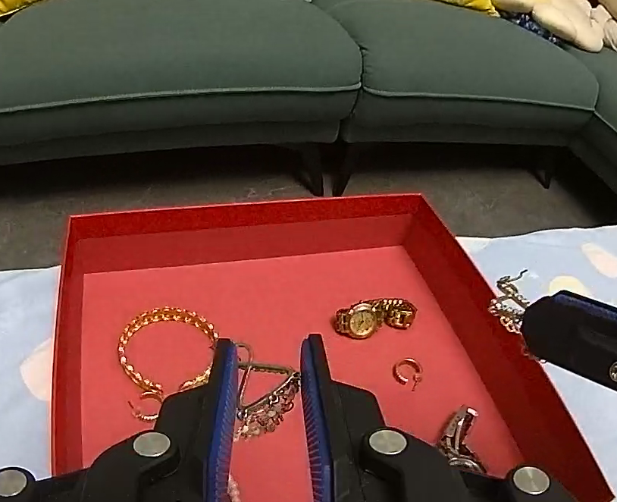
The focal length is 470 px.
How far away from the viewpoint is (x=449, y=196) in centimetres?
114.0

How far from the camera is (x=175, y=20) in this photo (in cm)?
73.3

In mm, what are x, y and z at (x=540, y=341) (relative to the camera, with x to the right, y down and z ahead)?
(69, 27, 126)

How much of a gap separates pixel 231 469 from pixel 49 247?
0.761 m

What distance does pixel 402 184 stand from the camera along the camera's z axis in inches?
44.83

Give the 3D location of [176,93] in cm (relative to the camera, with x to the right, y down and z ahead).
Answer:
(-20.7, -25.0, 69.6)

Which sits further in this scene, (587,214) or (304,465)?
(587,214)

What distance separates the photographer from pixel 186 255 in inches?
11.74

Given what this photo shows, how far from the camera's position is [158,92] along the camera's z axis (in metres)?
0.685

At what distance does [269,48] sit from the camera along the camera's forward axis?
739 mm

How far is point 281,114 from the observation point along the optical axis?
79.2cm

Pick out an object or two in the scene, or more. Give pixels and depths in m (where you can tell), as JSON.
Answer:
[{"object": "gold chain bracelet", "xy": [156, 343]}, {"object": "green sofa", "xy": [156, 70], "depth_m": 0.675}, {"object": "small hoop earring", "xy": [406, 374]}, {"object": "red tray", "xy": [88, 304], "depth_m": 0.264}, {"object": "gold watch", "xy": [371, 316], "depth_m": 0.283}, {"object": "silver watch", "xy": [459, 434], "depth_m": 0.233}]

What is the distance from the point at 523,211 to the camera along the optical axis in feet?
3.758

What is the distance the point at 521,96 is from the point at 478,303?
2.664ft

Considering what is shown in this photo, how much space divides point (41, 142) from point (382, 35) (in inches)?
26.09

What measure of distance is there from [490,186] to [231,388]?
1.244 metres

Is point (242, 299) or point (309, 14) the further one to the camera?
point (309, 14)

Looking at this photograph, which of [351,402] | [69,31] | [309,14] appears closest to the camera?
[351,402]
